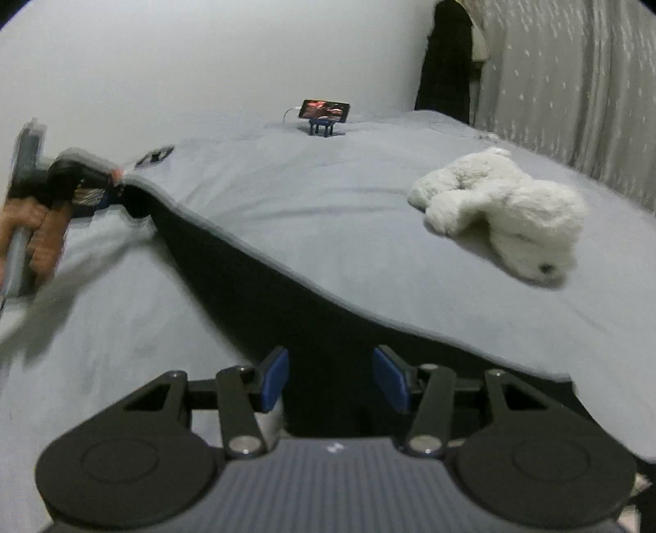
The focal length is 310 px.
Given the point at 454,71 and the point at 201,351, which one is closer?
the point at 201,351

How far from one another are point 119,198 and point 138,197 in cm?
2.7

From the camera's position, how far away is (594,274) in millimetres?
335

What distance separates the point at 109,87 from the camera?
0.823 m

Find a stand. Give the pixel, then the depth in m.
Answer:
(324, 122), 0.861 m

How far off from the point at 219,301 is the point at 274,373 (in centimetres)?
18.2

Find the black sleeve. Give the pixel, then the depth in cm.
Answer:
(254,295), 26.1 cm

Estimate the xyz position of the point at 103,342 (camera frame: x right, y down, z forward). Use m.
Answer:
(-0.212, 0.054, 0.217)

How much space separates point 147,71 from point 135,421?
1.484 meters

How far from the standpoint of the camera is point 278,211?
40.4cm

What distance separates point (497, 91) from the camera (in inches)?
67.24

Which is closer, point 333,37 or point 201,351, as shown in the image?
point 201,351

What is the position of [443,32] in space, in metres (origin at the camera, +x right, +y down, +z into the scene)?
(0.808, -1.856, 1.570)

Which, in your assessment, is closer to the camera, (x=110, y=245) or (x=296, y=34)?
(x=110, y=245)

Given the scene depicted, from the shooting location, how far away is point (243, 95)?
4.247ft

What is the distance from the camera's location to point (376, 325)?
24.7 centimetres

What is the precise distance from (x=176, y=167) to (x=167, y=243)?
1.229 ft

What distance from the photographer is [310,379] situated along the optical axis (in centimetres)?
19.7

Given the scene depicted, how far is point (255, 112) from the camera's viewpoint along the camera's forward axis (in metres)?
1.399

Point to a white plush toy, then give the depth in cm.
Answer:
(504, 213), 31.1 cm
